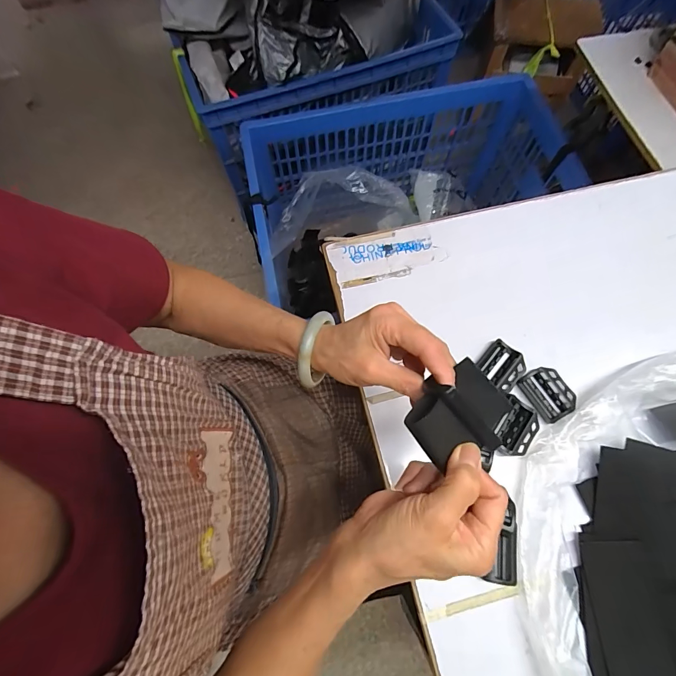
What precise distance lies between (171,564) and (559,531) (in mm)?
380

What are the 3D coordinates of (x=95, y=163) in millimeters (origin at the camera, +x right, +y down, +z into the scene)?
(-1113, -800, 1641)

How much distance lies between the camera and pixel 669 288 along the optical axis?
0.476 meters

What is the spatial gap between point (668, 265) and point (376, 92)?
968 mm

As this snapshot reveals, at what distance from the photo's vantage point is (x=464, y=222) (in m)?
0.508

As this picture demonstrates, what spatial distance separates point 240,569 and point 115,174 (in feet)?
6.138

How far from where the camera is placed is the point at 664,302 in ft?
1.553

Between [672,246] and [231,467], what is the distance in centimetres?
62.8

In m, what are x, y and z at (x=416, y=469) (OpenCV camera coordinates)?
(0.060, 0.100, 0.272)

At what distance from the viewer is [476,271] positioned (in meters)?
0.496

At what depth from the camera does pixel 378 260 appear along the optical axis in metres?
0.497

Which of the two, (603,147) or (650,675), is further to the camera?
(603,147)

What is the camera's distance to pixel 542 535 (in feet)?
1.226

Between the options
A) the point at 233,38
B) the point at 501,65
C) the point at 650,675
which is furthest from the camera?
the point at 501,65

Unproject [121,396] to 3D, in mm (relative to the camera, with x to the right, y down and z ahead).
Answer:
(-132, 35, 218)

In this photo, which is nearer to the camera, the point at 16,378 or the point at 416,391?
the point at 16,378

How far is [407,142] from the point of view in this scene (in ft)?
3.591

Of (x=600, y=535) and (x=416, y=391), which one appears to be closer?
(x=416, y=391)

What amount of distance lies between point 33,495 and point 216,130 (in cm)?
111.9

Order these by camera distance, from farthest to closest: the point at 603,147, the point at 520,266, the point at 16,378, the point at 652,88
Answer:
1. the point at 603,147
2. the point at 652,88
3. the point at 520,266
4. the point at 16,378

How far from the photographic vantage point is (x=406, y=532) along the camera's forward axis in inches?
8.67

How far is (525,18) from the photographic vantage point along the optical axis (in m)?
1.135

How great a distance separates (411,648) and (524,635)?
80.9cm
